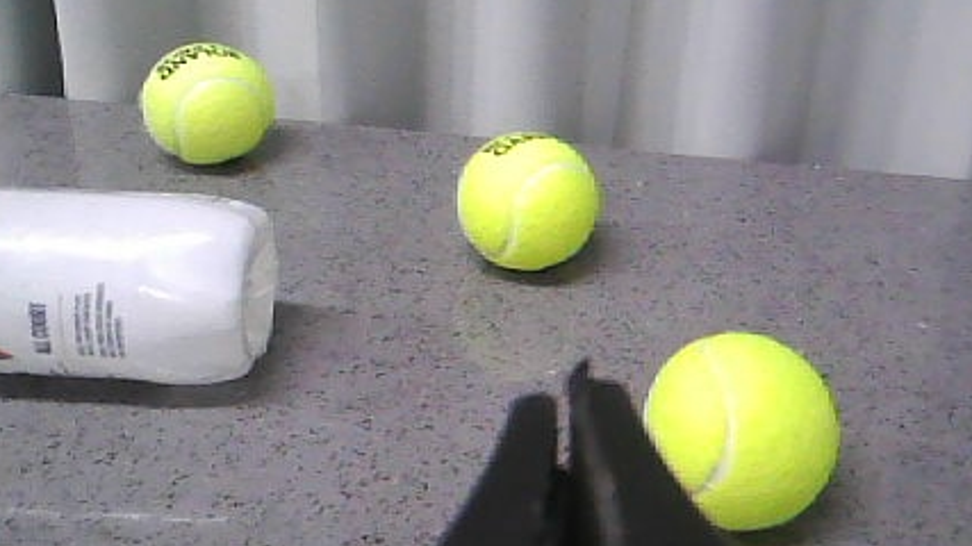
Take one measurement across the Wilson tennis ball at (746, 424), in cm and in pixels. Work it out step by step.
Actual span ≈ 6.5 cm
Edges: (688, 346), (806, 505)
Span in the image = √((806 - 688)² + (505 - 346)²) = 198 px
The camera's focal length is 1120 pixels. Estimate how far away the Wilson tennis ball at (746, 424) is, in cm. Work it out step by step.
Distance = focal length × actual span / span in the image = 1120 × 6.5 / 198 = 36.8 cm
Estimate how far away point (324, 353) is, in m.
0.48
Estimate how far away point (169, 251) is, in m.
0.42
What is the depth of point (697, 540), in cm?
8.4
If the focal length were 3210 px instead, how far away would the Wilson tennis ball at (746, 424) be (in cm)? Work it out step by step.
Distance = focal length × actual span / span in the image = 3210 × 6.5 / 198 = 105.4 cm
